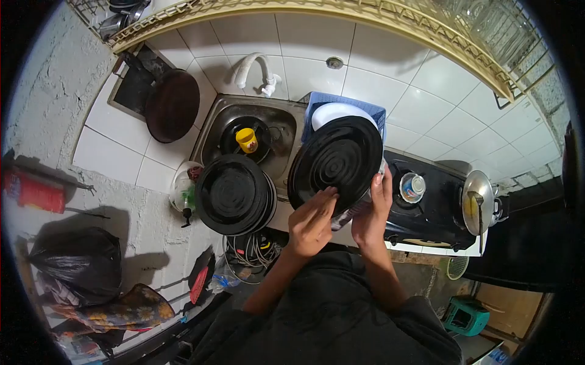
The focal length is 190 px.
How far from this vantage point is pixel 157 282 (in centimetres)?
57.0

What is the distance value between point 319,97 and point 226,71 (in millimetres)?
388

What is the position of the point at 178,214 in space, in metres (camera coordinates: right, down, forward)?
(-0.511, 0.170, 0.730)

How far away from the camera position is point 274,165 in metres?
0.851

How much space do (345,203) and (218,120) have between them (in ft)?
2.344

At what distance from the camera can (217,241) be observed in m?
1.159

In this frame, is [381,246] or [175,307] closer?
[381,246]

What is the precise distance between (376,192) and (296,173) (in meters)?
0.195

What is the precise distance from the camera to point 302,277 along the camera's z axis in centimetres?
42.1

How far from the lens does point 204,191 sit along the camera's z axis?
21.14 inches

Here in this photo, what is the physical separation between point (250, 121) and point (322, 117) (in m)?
0.374

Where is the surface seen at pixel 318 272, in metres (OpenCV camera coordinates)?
(0.071, 0.246, 0.441)

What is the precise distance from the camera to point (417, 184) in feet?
1.990

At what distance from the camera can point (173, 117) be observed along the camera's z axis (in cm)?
50.4

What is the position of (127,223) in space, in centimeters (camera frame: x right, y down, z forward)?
(-54.6, 15.3, 43.2)

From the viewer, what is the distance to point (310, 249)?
308 millimetres

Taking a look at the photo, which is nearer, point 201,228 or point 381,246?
point 381,246

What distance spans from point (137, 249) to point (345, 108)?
3.015 feet

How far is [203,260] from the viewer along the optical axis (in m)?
0.955

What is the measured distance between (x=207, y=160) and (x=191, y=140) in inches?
6.18
